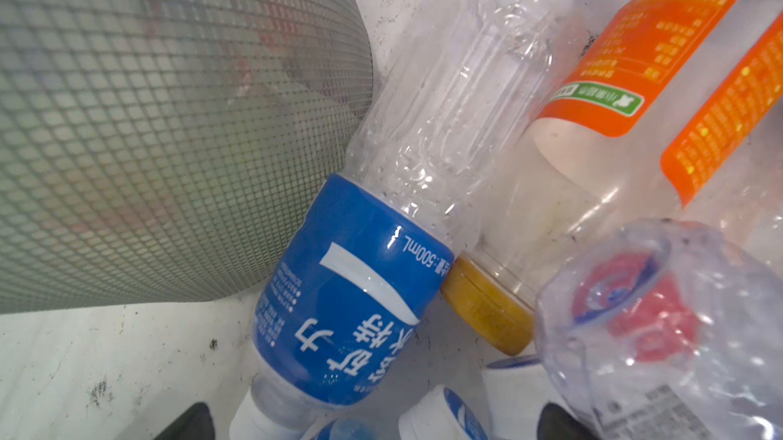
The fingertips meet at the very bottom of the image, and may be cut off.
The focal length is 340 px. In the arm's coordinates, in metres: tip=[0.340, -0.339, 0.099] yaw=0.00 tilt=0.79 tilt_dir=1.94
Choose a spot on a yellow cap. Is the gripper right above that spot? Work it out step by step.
Yellow cap: pixel (486, 305)
Where the gripper would land: (408, 400)
Error right in the picture ~ 0.030 m
Error up in the picture ~ 0.032 m
Picture right, in the arm's axes = (cos(yaw), sin(yaw)) = (cos(0.00), sin(0.00)) = (1.000, 0.000)
Picture up, in the arm's axes = (-sin(yaw), cos(yaw)) = (0.000, 1.000)
Move = error right * picture right + error up * picture up = 0.030 * (1.000, 0.000) + 0.032 * (0.000, 1.000) = (0.030, 0.032) m
Target = tip + move = (0.340, -0.339) + (0.030, 0.032) = (0.370, -0.307) m
Length of the move = sqrt(0.030**2 + 0.032**2) = 0.044 m
Lined up (within 0.02 m)? 0.044 >= 0.02, so no
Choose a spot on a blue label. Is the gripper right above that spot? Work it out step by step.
Blue label: pixel (362, 269)
Where the gripper would land: (408, 400)
Error right in the picture ~ -0.009 m
Error up in the picture ~ 0.043 m
Picture right, in the arm's axes = (cos(yaw), sin(yaw)) = (cos(0.00), sin(0.00)) = (1.000, 0.000)
Picture up, in the arm's axes = (-sin(yaw), cos(yaw)) = (0.000, 1.000)
Move = error right * picture right + error up * picture up = -0.009 * (1.000, 0.000) + 0.043 * (0.000, 1.000) = (-0.009, 0.043) m
Target = tip + move = (0.340, -0.339) + (-0.009, 0.043) = (0.331, -0.296) m
Length of the move = sqrt((-0.009)**2 + 0.043**2) = 0.044 m
Lined up (within 0.02 m)? 0.044 >= 0.02, so no
